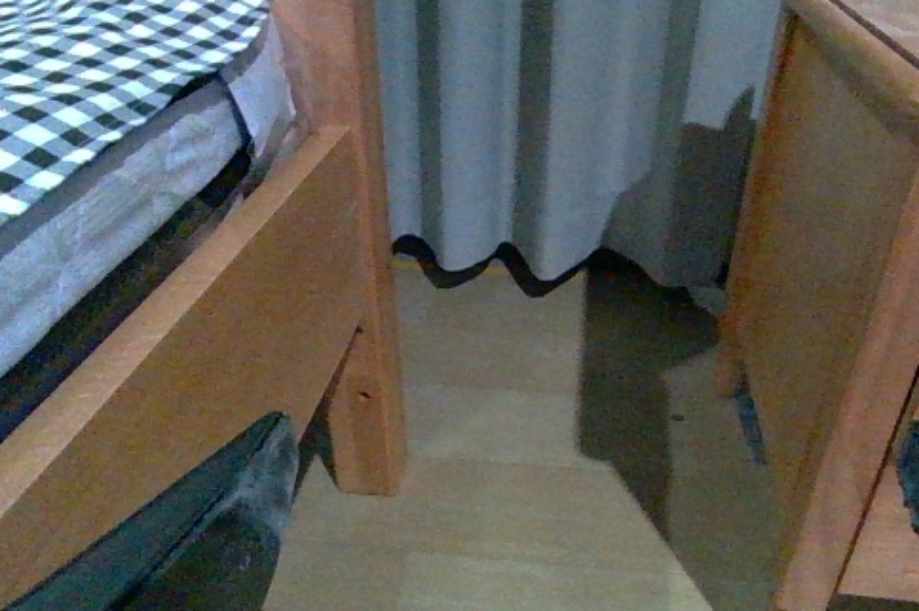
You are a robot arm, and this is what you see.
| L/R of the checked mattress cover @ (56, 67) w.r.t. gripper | left |
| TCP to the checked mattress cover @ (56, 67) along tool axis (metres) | 0.267 |
